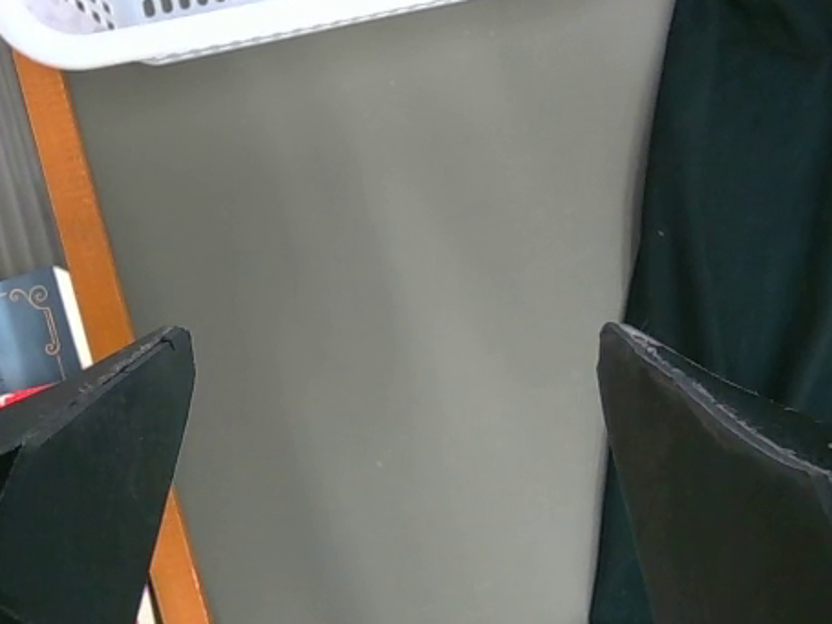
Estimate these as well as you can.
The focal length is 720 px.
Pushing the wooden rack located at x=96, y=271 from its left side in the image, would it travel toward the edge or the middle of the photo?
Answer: the middle
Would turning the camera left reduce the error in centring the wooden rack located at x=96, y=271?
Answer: yes
